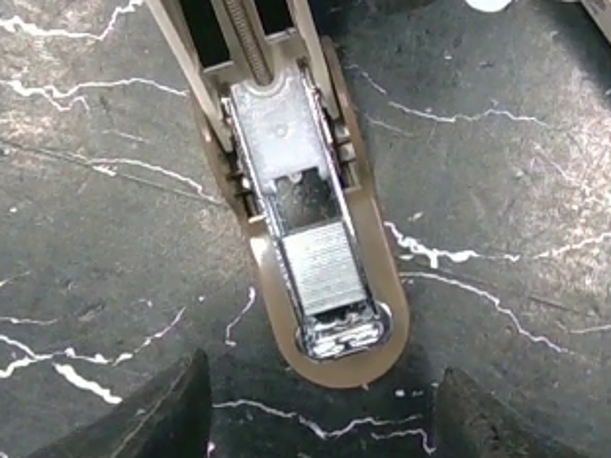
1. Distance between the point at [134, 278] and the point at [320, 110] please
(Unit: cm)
6 cm.
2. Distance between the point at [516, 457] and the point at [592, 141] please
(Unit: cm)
8 cm.
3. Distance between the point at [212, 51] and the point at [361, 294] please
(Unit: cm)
5 cm.
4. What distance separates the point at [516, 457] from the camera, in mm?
94 mm.
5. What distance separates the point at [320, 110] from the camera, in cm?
14 cm.
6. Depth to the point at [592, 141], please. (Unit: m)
0.16 m.
